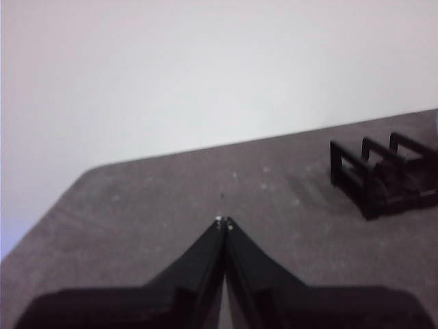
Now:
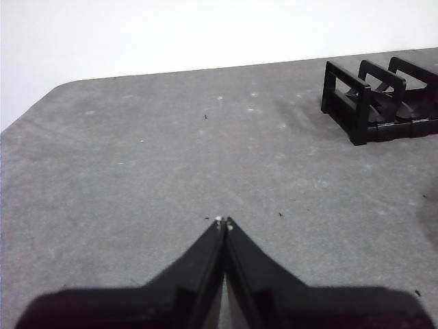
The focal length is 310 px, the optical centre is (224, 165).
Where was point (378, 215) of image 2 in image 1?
hidden
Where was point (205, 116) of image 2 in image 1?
[222, 196]
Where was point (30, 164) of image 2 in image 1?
[63, 255]
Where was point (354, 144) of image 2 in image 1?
[367, 220]
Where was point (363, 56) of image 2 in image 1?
[368, 124]
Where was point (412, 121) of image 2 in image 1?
[419, 194]
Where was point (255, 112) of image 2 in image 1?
[269, 189]
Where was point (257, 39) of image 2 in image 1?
[265, 116]
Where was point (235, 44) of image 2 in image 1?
[245, 122]
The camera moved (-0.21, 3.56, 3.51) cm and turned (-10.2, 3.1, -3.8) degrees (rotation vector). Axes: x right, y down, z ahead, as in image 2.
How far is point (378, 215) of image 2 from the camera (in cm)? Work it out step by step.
In image 1: hidden, so can't triangulate
Estimated depth ≈ 29.8 cm
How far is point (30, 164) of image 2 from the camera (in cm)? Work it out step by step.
In image 1: (63, 255)
Lens distortion: small
Corrected for the turn = (63, 255) rotated by (10.2, -3.1, 3.8) degrees = (43, 188)
Parallax in y = 188 - 164 = 24 px
Pixels from centre = 188 - 165 = 23 px
Depth = (focal length × move down - pixels from centre × move ahead) / parallax = (310 × 3.56 - 23 × 3.51) / 24 = (1103.6 - 80.73) / 24 = 1022.87 / 24 = 42.6 cm
